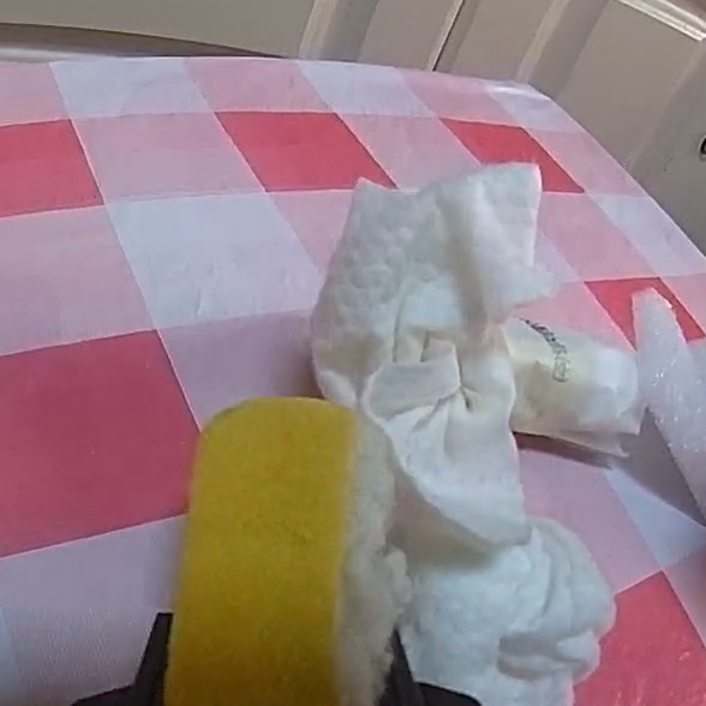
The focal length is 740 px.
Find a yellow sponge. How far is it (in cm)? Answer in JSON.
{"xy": [288, 605], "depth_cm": 10.0}
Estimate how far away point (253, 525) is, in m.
0.106
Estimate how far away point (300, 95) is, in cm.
29.6
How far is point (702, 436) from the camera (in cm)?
18.8
